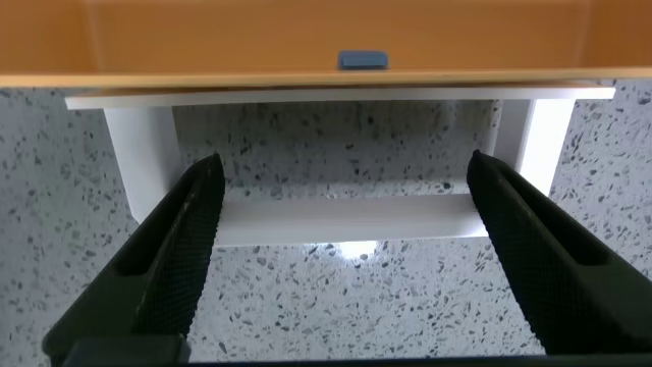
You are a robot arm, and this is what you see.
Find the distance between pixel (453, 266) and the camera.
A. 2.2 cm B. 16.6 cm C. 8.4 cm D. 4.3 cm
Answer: B
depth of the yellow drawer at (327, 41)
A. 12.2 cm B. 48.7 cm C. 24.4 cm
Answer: A
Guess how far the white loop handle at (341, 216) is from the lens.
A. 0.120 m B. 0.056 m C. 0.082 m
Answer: A
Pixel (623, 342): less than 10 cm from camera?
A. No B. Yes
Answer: B
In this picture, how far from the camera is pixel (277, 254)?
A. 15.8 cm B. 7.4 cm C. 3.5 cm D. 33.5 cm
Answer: A
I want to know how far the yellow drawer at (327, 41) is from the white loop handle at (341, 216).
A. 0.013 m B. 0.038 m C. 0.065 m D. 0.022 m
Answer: C
